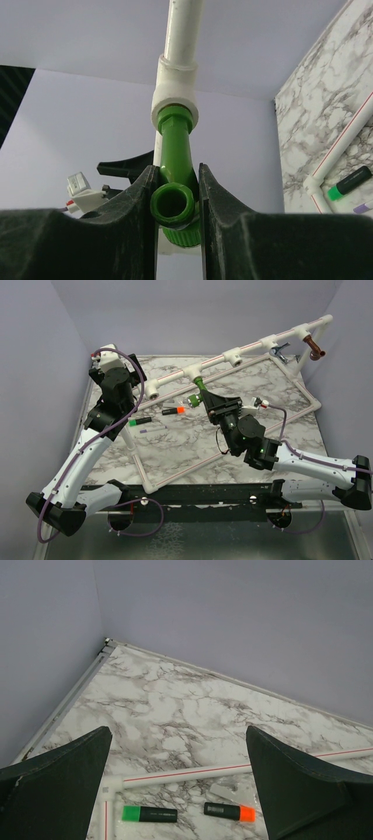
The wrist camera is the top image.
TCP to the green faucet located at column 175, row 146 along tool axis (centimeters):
0.8
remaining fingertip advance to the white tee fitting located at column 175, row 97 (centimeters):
5.2
